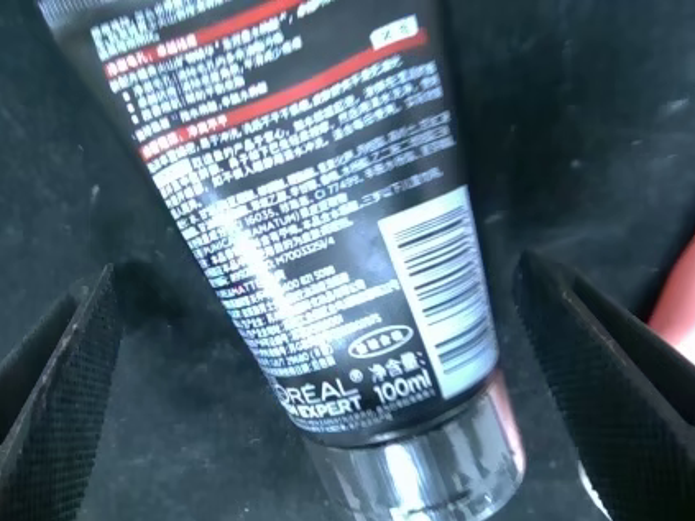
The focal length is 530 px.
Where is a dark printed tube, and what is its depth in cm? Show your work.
Pixel: (303, 198)
Endpoints: (212, 290), (455, 142)
Apparent span = √((455 - 212)² + (290 - 142)²) = 285 px
Real span ≈ 5.3 cm
Distance from the camera = focal length · real span / apparent span = 530 · 5.3 / 285 = 9.9 cm
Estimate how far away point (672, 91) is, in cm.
11.4
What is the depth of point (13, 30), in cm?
10.3
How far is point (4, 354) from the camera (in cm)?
13.5
